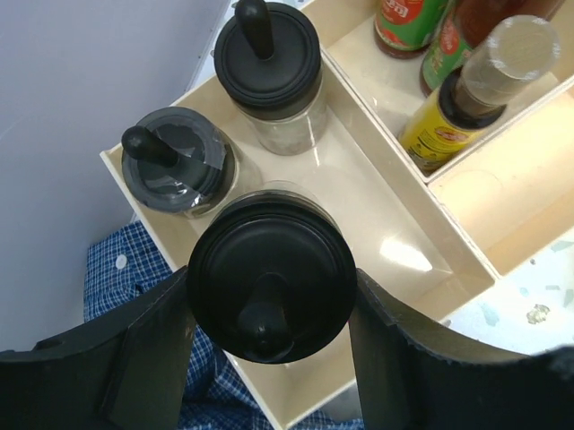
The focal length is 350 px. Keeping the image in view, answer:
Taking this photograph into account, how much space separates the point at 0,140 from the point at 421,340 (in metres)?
0.249

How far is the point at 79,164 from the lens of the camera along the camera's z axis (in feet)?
0.879

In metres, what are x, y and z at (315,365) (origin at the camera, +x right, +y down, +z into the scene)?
(0.018, 0.120, 0.283)

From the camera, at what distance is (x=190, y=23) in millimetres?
329

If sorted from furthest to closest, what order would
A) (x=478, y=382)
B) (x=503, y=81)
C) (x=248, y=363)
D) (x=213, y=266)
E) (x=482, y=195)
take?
1. (x=482, y=195)
2. (x=248, y=363)
3. (x=503, y=81)
4. (x=213, y=266)
5. (x=478, y=382)

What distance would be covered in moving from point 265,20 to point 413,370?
15.8 cm

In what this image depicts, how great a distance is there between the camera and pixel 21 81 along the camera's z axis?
0.204 metres

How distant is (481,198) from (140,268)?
0.281 m

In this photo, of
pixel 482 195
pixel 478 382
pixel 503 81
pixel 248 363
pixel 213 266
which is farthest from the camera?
pixel 482 195

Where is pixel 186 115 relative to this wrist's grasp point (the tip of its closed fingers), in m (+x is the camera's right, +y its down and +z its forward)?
(-0.052, -0.083, 0.049)

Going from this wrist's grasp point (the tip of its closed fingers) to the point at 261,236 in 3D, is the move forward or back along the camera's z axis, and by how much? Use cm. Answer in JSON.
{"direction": "back", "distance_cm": 2.9}

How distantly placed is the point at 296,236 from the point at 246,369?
0.465ft

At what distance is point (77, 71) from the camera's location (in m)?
0.236

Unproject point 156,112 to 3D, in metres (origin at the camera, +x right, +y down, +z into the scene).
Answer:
(-0.078, -0.060, 0.199)

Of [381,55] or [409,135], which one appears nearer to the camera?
[409,135]

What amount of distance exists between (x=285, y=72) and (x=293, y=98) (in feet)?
0.049

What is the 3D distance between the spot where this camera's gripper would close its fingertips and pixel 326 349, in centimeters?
16.3

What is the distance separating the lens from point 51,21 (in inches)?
8.14

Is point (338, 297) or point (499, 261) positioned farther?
point (499, 261)

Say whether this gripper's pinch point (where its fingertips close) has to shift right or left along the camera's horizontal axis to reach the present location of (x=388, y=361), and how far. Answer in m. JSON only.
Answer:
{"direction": "right", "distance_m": 0.032}

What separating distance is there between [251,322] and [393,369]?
3.6 cm

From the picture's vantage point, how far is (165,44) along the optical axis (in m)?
0.309

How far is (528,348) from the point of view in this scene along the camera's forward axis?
27.3 centimetres

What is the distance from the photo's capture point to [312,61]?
0.193 meters

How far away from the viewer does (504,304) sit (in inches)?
10.94

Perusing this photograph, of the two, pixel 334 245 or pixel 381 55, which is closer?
pixel 334 245

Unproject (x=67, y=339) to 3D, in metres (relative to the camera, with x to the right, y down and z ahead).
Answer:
(-0.049, 0.027, 0.076)
